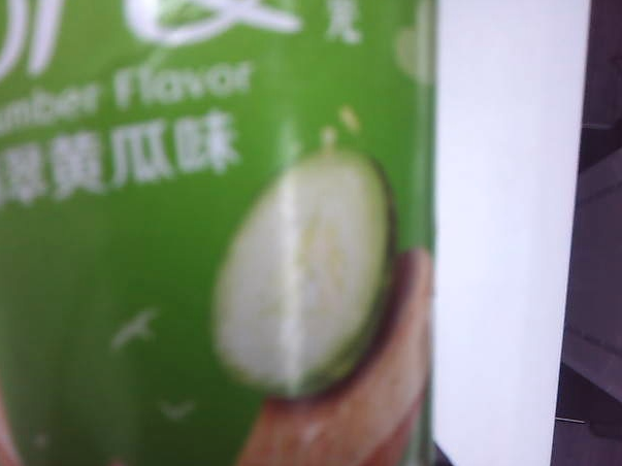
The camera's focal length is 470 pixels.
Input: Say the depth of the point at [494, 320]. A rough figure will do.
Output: Depth: 304 mm.
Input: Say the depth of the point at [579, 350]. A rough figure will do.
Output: Depth: 769 mm.
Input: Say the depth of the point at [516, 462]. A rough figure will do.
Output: Depth: 297 mm.
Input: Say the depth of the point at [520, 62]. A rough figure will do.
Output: Depth: 314 mm.
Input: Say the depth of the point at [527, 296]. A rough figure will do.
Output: Depth: 303 mm.
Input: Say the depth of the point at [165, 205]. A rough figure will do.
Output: Depth: 61 mm.
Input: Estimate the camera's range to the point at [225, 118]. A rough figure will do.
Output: It's roughly 61 mm from the lens.
